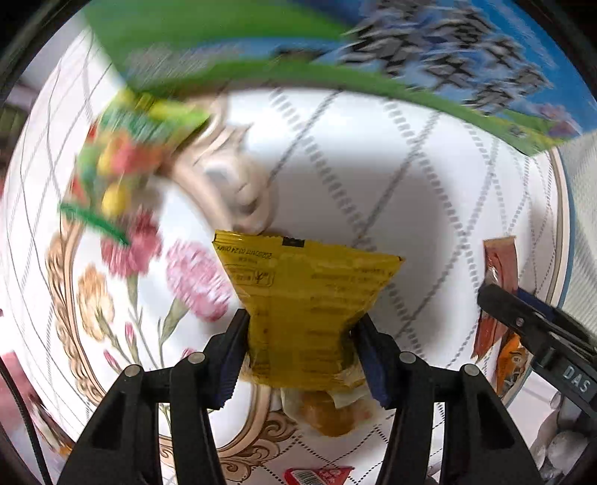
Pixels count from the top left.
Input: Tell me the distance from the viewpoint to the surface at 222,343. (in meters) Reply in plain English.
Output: The camera sees the surface at 222,343 at a depth of 0.084 m.
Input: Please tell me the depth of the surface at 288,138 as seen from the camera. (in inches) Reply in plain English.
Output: The surface at 288,138 appears at a camera distance of 3.4 in.
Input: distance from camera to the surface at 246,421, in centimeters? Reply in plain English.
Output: From where the picture was taken, the surface at 246,421 is about 10.3 cm away.
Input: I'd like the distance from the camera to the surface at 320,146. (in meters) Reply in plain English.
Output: The surface at 320,146 has a depth from the camera of 0.087 m.
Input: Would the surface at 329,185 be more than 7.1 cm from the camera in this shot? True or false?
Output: true
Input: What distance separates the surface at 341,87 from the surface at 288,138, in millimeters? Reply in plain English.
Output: The straight-line distance between the surface at 341,87 and the surface at 288,138 is 42 mm.
